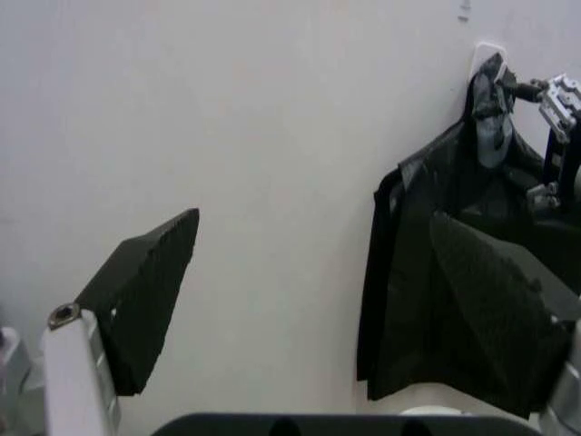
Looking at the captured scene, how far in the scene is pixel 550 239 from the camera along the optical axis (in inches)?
18.06

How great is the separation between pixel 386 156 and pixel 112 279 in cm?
46.7

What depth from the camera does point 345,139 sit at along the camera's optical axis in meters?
0.48

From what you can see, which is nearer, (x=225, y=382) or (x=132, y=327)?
(x=132, y=327)

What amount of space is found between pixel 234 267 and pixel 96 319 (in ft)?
1.43

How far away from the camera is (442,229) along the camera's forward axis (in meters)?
0.11

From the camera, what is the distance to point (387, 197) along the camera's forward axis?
1.560ft

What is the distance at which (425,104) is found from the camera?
477mm

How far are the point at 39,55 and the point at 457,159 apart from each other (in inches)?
25.68

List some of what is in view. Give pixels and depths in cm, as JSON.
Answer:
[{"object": "bag", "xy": [426, 291], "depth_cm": 48.1}]

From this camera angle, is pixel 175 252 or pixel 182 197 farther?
pixel 182 197

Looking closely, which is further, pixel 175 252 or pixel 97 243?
pixel 97 243

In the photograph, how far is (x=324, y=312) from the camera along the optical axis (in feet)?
1.71

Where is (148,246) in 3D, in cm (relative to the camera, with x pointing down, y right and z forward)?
(0.6, -4.4, 9.1)

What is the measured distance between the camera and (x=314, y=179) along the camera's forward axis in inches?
19.17

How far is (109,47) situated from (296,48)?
28.5 centimetres

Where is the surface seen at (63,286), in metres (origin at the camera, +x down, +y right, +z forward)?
(0.083, -0.383, 0.494)

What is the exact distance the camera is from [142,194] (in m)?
0.48
